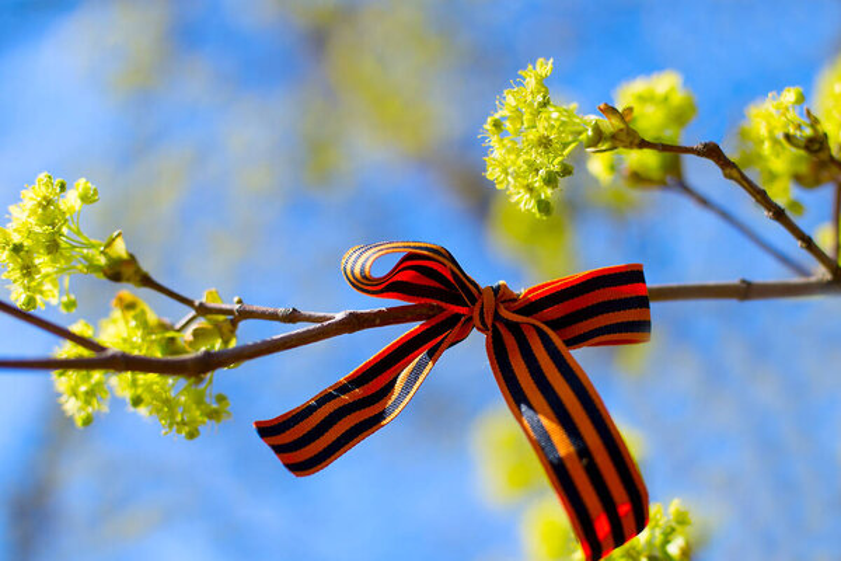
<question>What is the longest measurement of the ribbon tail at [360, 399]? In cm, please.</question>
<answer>Around 8.0 cm, longest side.</answer>
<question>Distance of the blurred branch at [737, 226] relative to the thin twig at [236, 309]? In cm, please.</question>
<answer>About 23.9 cm apart.</answer>
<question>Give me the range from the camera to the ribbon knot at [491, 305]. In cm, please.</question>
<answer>About 39.3 cm.</answer>
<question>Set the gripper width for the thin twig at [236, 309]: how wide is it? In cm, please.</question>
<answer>It measures about 0.5 cm.</answer>
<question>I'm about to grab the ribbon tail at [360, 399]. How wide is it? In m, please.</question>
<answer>My estimate is 0.021 m.</answer>
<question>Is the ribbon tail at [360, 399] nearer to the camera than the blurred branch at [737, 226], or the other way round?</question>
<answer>The ribbon tail sits closer.</answer>
